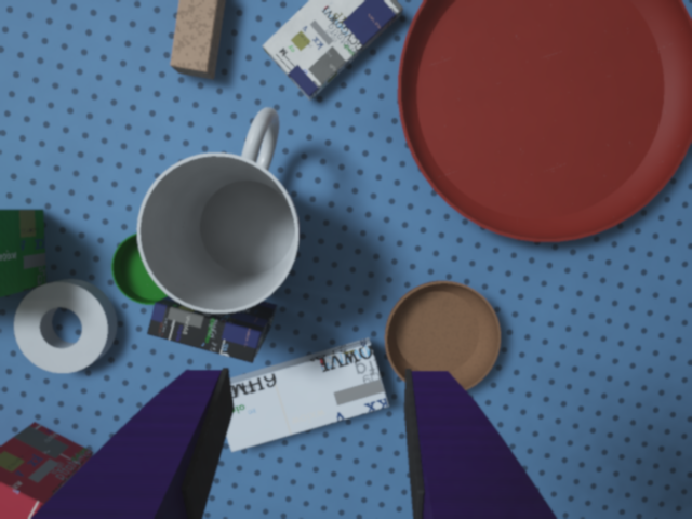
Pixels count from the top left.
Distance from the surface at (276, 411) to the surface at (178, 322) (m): 0.128m
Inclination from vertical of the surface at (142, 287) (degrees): 90 degrees
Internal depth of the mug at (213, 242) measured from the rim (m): 0.114m
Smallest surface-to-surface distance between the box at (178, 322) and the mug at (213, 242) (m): 0.006m
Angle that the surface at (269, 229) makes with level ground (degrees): 0 degrees
